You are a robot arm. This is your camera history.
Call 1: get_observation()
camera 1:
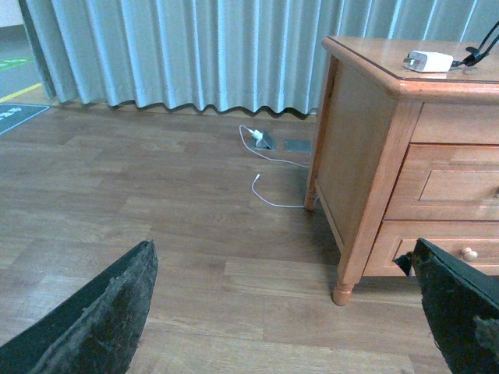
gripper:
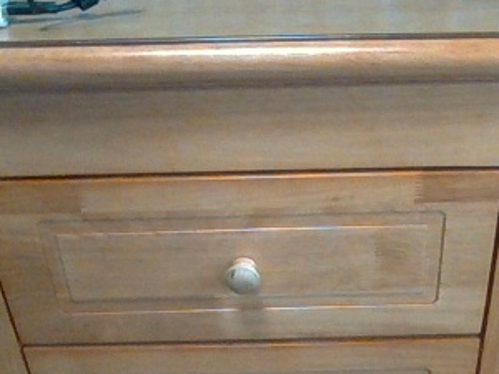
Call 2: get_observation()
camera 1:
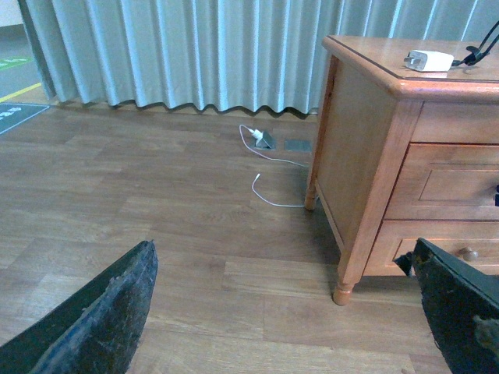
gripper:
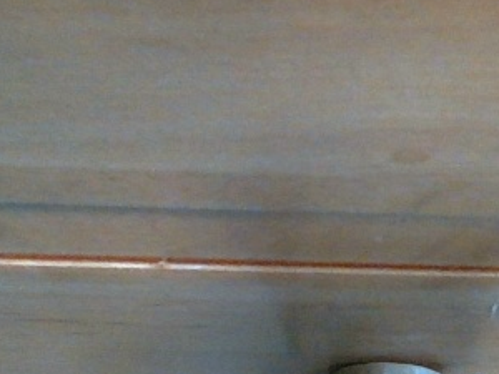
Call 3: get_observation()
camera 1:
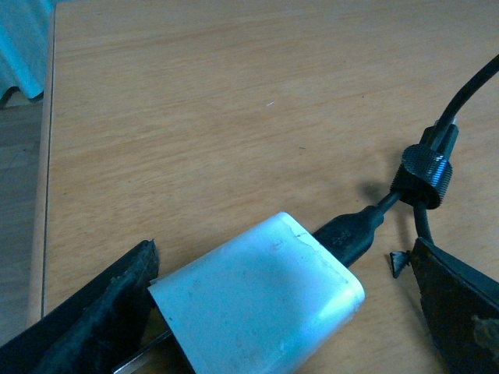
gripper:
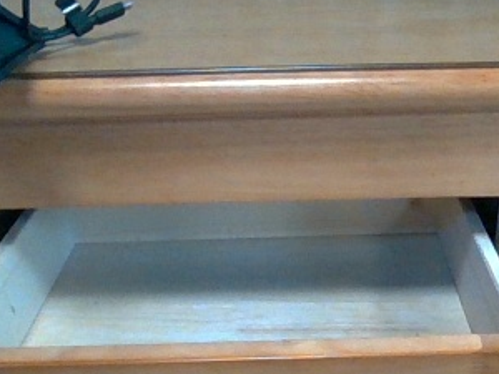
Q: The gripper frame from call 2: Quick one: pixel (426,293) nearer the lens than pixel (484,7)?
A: no
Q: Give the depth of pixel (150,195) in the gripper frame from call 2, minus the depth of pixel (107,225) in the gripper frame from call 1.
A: -41.4 cm
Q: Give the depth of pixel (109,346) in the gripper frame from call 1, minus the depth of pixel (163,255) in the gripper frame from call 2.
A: 45.9 cm
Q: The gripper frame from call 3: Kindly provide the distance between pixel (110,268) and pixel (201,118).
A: 21.9 cm
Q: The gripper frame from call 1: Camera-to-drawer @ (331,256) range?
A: 47.9 cm
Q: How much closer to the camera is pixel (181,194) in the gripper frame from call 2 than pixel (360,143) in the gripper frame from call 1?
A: 37.1 cm
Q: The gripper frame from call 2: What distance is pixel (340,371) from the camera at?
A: 9.3 cm
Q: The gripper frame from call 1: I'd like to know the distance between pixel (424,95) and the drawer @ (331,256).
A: 13.6 cm
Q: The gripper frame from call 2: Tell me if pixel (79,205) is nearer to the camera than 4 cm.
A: no
